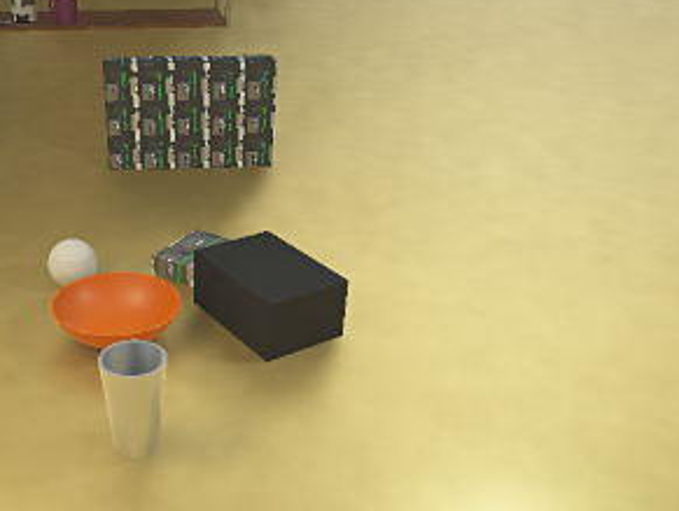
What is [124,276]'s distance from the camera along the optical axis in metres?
1.038

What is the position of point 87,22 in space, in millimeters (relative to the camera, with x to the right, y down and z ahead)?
(-816, -756, 2621)

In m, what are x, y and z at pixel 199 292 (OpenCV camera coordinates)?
(-0.183, 0.048, 1.051)

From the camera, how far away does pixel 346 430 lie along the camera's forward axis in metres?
0.857

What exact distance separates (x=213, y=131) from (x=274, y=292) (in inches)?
25.01

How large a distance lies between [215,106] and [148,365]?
79.2cm

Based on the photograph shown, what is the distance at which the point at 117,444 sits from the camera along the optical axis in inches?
30.58

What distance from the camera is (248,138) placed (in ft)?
5.002

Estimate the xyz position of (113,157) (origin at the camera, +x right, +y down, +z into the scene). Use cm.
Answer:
(-41.8, -18.3, 148.1)

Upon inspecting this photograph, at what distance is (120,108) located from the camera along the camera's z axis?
1.446 m

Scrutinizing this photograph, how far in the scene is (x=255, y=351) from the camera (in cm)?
97.2

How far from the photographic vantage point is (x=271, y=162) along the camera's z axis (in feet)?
5.101

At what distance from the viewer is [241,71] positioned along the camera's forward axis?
146.8 cm

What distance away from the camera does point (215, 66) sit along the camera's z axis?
145.4 cm
